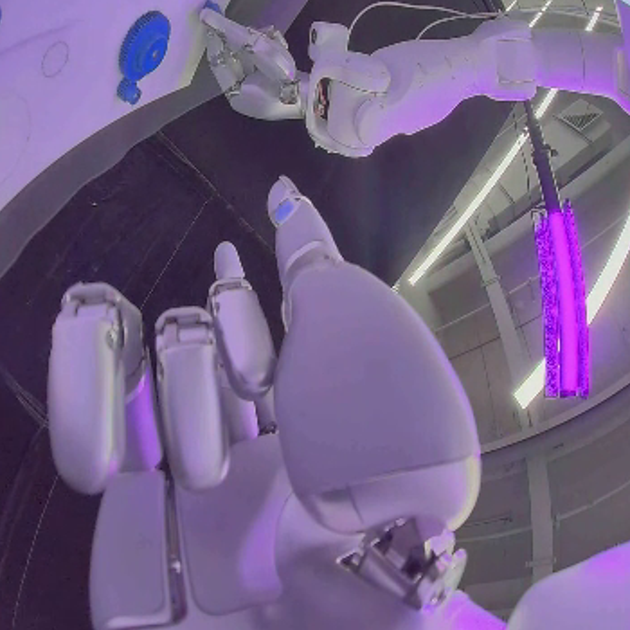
Prompt: Does point x=468, y=350 fall at a range of less than 4 feet from the camera?
Response: No.

Prompt: At what distance from the camera does point x=468, y=245 appear in feet? Roughly is fine. Number only.
Response: 8

Prompt: Check whether the distance from the camera to point x=486, y=386 is below 3.9 feet.
Response: No.

Prompt: Estimate depth: point x=461, y=310. Give it in feet. Roughly is fine. Number only.
Response: 8

Prompt: Estimate depth: point x=432, y=188. Give it in feet. Roughly is fine. Number only.
Response: 4

Prompt: Give me the range from the camera to point x=515, y=225. Give it in feet. Roughly is fine. Number only.
Response: 8

